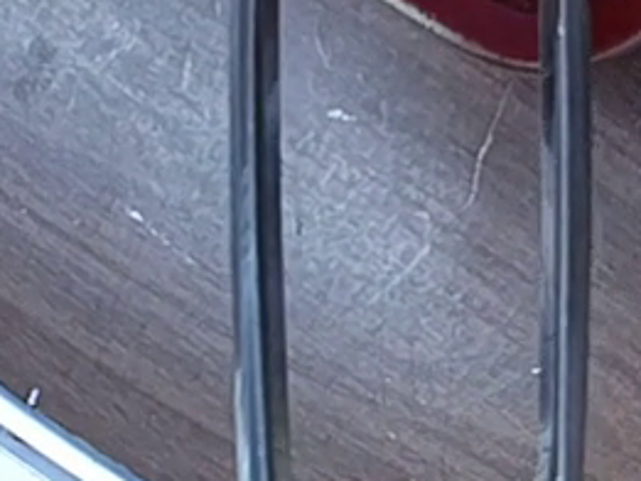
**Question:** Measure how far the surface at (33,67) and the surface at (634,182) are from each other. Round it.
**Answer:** 14 centimeters

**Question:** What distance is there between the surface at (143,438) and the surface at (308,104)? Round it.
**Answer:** 10 centimeters

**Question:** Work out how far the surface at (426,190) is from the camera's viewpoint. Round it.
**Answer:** 18 centimeters

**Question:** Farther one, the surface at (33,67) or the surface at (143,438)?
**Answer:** The surface at (143,438)

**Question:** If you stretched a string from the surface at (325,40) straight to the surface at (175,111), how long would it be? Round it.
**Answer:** 4 centimeters

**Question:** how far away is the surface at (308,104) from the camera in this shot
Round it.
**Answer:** 18 centimeters

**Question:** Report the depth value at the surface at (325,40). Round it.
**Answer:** 17 centimeters

